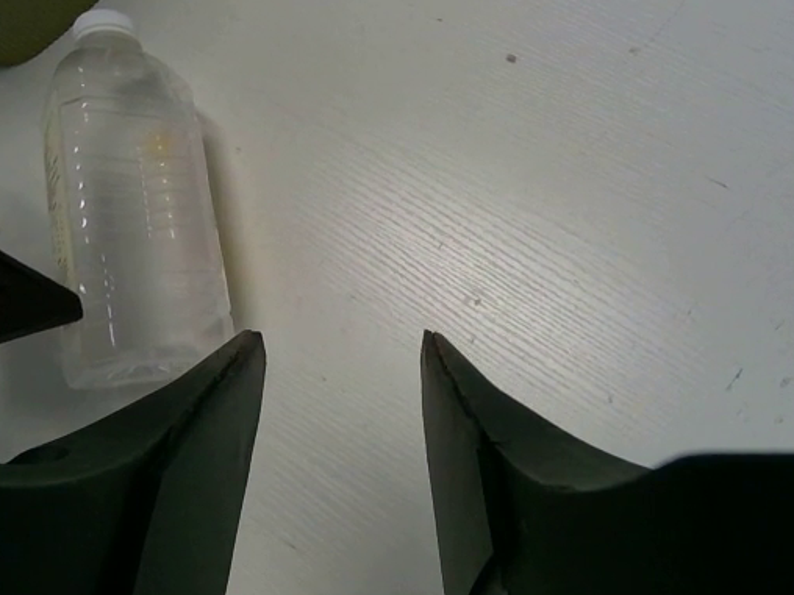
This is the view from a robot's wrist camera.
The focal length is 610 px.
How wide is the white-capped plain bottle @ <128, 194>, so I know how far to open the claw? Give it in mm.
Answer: Maybe 89 mm.
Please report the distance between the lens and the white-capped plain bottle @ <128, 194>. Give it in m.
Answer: Depth: 0.337 m.
